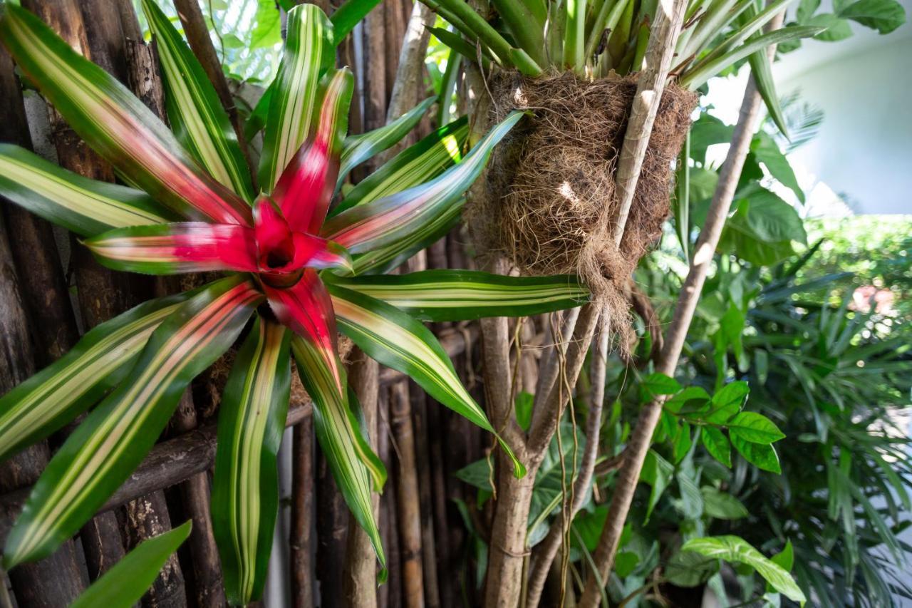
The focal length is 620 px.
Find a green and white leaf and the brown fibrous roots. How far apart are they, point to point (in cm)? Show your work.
Green and white leaf: pixel (130, 419), depth ≈ 38.4 cm
Brown fibrous roots: pixel (576, 181), depth ≈ 49.0 cm
Difference across the image ≈ 34.1 cm
Depth difference = 49.0 - 38.4 = 10.6 cm
Total distance = √(difference across the image² + depth difference²) = √(34.1² + 10.6²) = 35.7 cm
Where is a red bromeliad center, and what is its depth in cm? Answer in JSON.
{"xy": [283, 247], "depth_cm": 44.0}
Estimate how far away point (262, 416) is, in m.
0.435
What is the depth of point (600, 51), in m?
0.505
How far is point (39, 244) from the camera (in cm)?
47.0
